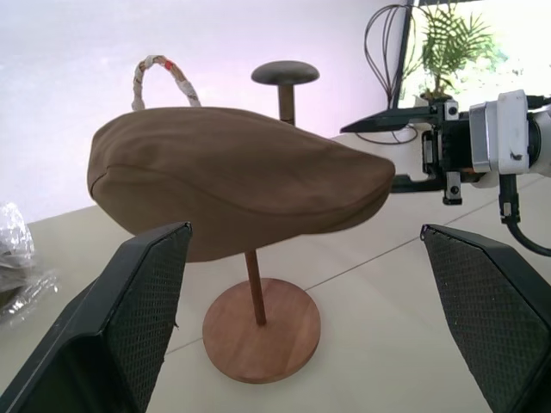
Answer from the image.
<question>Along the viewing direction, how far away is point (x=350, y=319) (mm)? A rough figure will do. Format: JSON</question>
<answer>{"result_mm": 398}</answer>
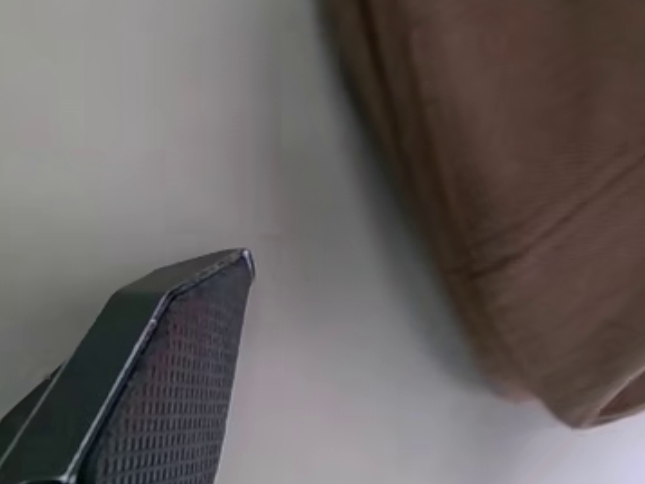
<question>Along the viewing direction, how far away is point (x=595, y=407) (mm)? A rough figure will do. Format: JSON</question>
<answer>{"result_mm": 148}</answer>
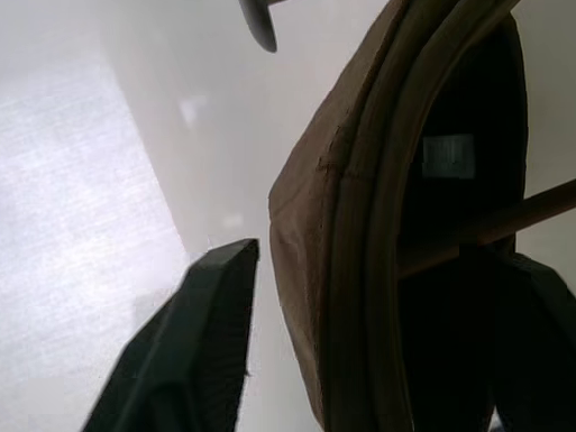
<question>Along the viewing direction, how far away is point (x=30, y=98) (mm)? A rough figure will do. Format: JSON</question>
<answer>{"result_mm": 511}</answer>
